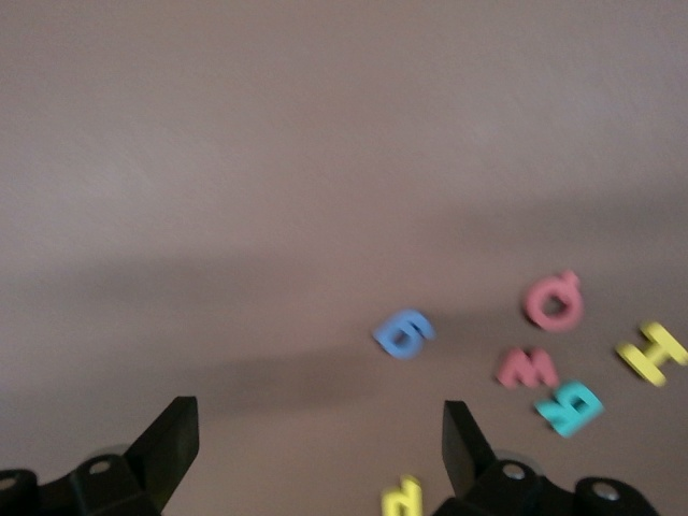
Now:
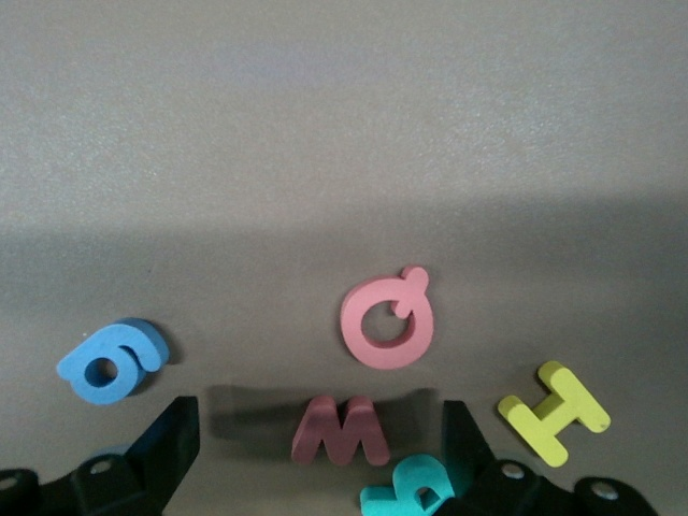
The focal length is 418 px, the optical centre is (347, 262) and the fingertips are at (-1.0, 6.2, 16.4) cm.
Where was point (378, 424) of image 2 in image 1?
[551, 362]
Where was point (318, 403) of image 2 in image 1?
[514, 352]
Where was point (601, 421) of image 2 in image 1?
[685, 358]
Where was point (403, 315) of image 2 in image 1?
[564, 300]
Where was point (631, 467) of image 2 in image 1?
out of view
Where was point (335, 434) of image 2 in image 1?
[524, 369]
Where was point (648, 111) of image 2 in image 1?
out of view
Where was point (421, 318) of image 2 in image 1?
[575, 302]
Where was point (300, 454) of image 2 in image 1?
[505, 380]
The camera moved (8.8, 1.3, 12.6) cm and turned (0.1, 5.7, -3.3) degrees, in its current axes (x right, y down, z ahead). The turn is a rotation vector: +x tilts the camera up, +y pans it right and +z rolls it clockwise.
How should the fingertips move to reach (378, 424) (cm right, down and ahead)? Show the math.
Match in image 1: (551, 362)
Lens distortion: small
Corrected for the turn = (551, 362) rotated by (-0.1, -5.7, 3.3) degrees = (496, 369)
Disparity in x = 496 − 378 = 118 px
Pixels from centre = 496 − 347 = 149 px
Depth = (focal length × move right − pixels from centre × move ahead) / disparity = (418 × 8.8 − 149 × 12.6) / 118 = (3678.4 − 1877.4) / 118 = 1801 / 118 = 15.3 cm
Right of the camera = (x − centre x) × depth / focal length = (378 − 347) × 15.3 / 418 = 1.1 cm
Down from the camera = (y − centre y) × depth / focal length = (424 − 262) × 15.3 / 418 = 5.9 cm
Offset = (right, down, depth) − fingertips = (1.1, 5.9, 15.3) − (-1.0, 6.2, 16.4) = (2.1, -0.3, -1.1) cm
Between the fingers? maybe
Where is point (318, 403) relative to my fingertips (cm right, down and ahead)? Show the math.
Match in image 1: (514, 352)
Lens distortion: small
Corrected for the turn = (514, 352) rotated by (-0.1, -5.7, 3.3) degrees = (462, 358)
Disparity in x = 462 − 318 = 144 px
Pixels from centre = 462 − 347 = 115 px
Depth = (focal length × move right − pixels from centre × move ahead) / disparity = (418 × 8.8 − 115 × 12.6) / 144 = (3678.4 − 1449) / 144 = 2229.4 / 144 = 15.5 cm
Right of the camera = (x − centre x) × depth / focal length = (318 − 347) × 15.5 / 418 = -1.1 cm
Down from the camera = (y − centre y) × depth / focal length = (403 − 262) × 15.5 / 418 = 5.2 cm
Offset = (right, down, depth) − fingertips = (-1.1, 5.2, 15.5) − (-1.0, 6.2, 16.4) = (-0.1, -1.0, -0.9) cm
Between the fingers? maybe
